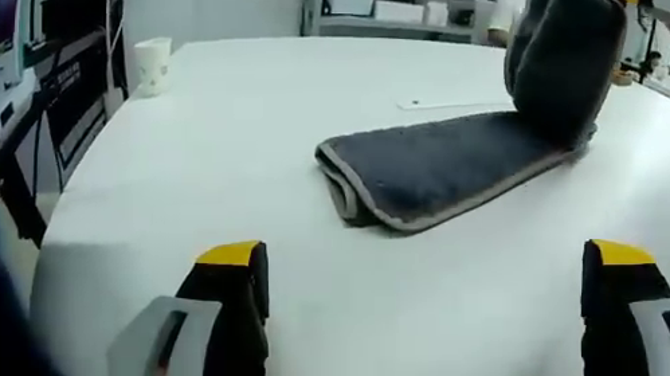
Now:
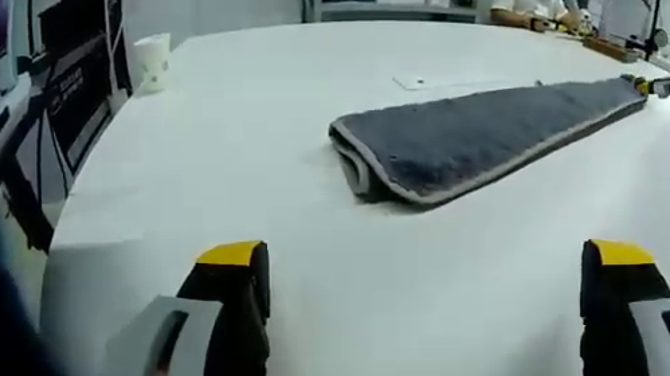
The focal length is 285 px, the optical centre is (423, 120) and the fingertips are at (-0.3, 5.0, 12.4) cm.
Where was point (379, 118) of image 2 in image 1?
[366, 141]
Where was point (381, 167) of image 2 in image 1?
[367, 192]
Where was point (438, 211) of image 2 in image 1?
[422, 236]
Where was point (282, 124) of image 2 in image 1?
[274, 139]
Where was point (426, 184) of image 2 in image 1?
[411, 211]
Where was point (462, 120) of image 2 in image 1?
[448, 144]
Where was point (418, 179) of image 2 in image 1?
[402, 205]
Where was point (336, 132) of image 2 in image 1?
[323, 154]
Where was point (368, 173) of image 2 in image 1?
[355, 198]
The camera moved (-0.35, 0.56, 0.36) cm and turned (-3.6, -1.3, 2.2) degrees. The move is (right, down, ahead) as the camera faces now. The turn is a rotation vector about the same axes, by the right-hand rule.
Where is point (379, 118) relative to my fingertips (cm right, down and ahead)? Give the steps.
Match in image 1: (366, 141)
Lens distortion: small
Corrected for the turn = (366, 141) rotated by (3.6, 1.3, -2.2) degrees = (373, 125)
Parallax in y = 125 − 118 = 7 px, too small to triangulate
Depth ≈ 25.2 cm
Right of the camera = (x − centre x) × depth / focal length = (379 − 423) × 25.2 / 285 = -3.9 cm
Down from the camera = (y − centre y) × depth / focal length = (118 − 120) × 25.2 / 285 = -0.2 cm
Offset = (right, down, depth) − fingertips = (-3.9, -0.2, 25.2) − (-0.3, 5.0, 12.4) = (-3.6, -5.2, 12.8) cm
Would the fingertips close on that exact spot? no
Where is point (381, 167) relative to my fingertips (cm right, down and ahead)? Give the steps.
Match in image 1: (367, 192)
Lens distortion: small
Corrected for the turn = (367, 192) rotated by (3.6, 1.3, -2.2) degrees = (377, 175)
Parallax in y = 175 − 167 = 8 px, too small to triangulate
Depth ≈ 19.6 cm
Right of the camera = (x − centre x) × depth / focal length = (381 − 423) × 19.6 / 285 = -2.9 cm
Down from the camera = (y − centre y) × depth / focal length = (167 − 120) × 19.6 / 285 = 3.2 cm
Offset = (right, down, depth) − fingertips = (-2.9, 3.2, 19.6) − (-0.3, 5.0, 12.4) = (-2.6, -1.8, 7.2) cm
Would the fingertips close on that exact spot? no
